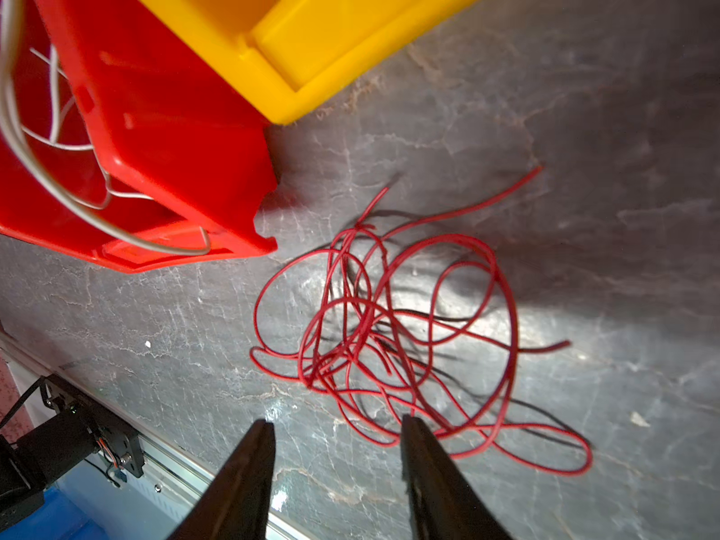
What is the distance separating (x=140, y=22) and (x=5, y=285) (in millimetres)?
527

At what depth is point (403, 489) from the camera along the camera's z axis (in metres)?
0.187

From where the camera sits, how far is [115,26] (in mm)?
76

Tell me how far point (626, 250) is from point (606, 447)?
0.077 metres

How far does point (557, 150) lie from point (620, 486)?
0.423 feet

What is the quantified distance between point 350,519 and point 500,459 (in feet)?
0.413

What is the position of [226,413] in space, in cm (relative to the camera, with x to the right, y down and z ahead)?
(-11.0, 10.9, 24.1)

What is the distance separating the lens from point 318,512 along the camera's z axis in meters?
0.231

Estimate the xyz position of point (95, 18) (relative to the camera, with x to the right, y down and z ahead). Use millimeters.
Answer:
(-69, -61, 72)

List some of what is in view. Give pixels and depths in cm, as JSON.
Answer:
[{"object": "table", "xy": [608, 140], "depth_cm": 10.1}]

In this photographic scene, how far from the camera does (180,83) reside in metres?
0.092

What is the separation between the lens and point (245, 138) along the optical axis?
0.126 m

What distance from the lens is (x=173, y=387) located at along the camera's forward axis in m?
0.265

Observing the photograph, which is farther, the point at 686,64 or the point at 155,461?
the point at 155,461

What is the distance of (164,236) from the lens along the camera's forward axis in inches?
5.26

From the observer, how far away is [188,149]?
97 mm

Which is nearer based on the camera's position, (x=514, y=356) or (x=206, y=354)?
(x=514, y=356)

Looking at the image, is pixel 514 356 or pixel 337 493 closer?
pixel 514 356
